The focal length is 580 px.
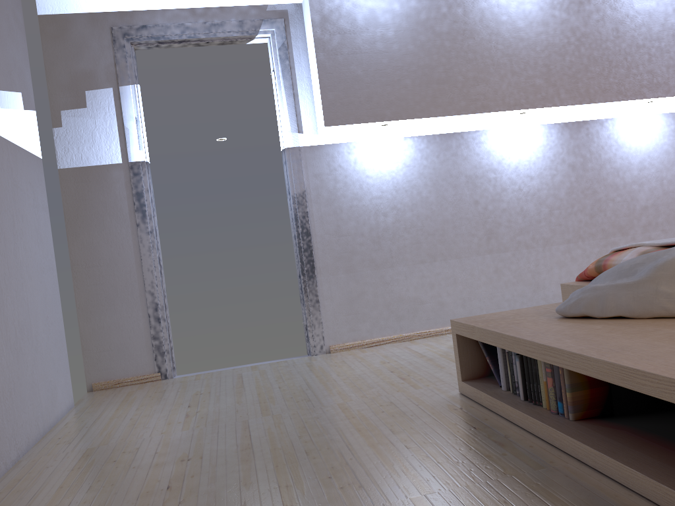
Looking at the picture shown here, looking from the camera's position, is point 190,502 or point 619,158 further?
point 619,158

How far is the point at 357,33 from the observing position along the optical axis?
3506 millimetres

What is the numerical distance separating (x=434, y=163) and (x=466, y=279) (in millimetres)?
791

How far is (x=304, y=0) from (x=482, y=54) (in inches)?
45.1

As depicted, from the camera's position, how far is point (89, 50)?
3432mm

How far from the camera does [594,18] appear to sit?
380cm

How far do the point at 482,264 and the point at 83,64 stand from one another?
9.05 feet

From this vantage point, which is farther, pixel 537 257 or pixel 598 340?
pixel 537 257

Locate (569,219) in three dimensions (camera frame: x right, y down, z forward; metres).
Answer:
(1.59, -0.23, 4.00)

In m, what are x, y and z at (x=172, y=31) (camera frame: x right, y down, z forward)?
(-0.99, -1.33, 3.51)

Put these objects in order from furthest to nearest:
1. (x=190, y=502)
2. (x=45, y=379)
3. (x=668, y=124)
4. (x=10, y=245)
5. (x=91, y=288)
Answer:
(x=668, y=124), (x=91, y=288), (x=45, y=379), (x=10, y=245), (x=190, y=502)

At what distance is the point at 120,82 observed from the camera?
11.3 feet

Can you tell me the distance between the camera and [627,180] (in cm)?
408

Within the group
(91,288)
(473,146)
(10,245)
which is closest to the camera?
(10,245)

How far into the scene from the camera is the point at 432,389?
252cm

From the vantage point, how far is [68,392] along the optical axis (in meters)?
3.01

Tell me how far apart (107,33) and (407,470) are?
304 cm

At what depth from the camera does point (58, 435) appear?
2.54m

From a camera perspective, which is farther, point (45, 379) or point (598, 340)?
point (45, 379)

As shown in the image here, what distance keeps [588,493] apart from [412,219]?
8.28ft

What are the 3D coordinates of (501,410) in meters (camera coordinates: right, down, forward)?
(0.57, 0.55, 2.03)

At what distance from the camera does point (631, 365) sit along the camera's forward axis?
4.42ft

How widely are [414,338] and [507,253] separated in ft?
2.82
